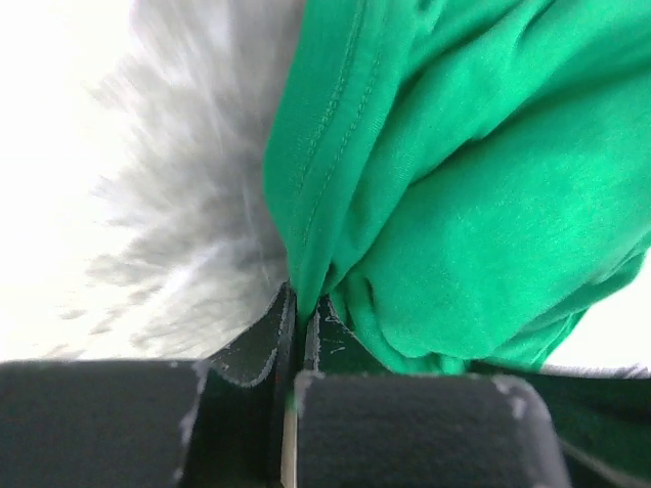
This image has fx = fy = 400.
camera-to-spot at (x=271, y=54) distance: 12.6 centimeters
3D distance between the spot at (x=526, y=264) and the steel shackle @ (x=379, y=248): not visible
